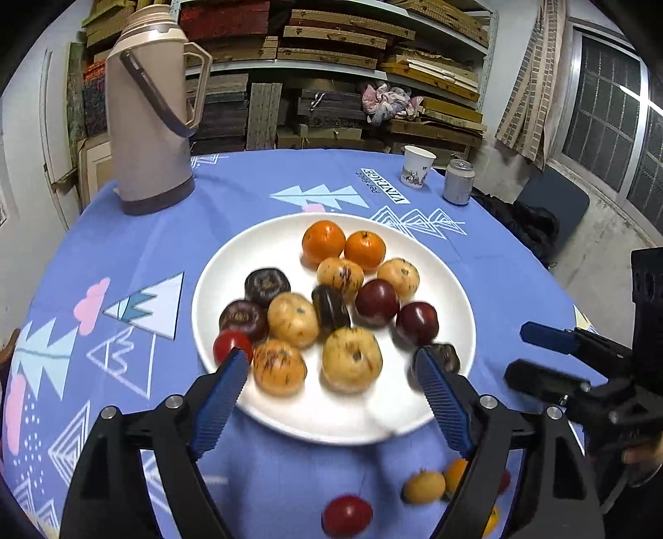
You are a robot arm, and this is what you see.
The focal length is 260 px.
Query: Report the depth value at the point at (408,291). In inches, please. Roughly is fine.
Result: ~9 inches.
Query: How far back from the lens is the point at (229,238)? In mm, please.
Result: ~314 millimeters.
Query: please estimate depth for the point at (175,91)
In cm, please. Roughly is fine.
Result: ~26 centimeters.
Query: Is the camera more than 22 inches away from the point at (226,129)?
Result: Yep.
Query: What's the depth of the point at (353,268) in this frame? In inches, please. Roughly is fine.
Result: ~9 inches.
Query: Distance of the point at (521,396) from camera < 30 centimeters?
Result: Yep.
